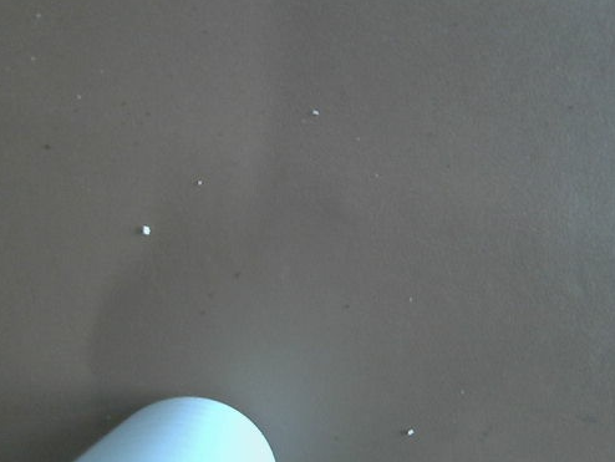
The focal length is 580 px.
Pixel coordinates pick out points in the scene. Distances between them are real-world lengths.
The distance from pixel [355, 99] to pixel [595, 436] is 13.3 cm.
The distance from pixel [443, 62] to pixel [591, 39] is 4.4 cm.
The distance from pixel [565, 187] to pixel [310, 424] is 11.1 cm.
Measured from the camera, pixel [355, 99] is 17.7 cm away.
